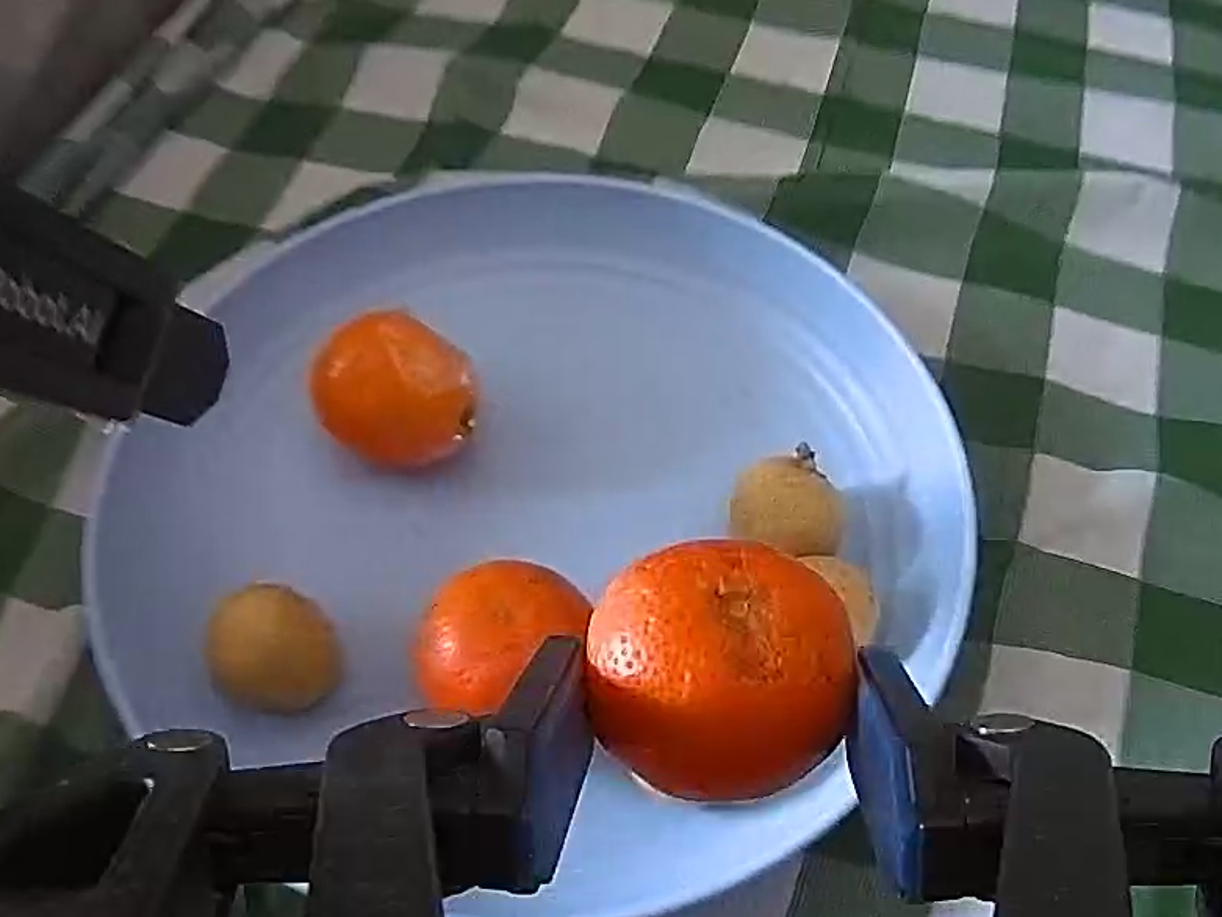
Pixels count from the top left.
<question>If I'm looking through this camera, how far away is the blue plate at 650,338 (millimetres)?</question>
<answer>Around 301 mm.</answer>
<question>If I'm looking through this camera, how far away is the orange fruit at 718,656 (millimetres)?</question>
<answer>Around 127 mm.</answer>
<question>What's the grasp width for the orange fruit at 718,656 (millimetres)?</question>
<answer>Around 30 mm.</answer>
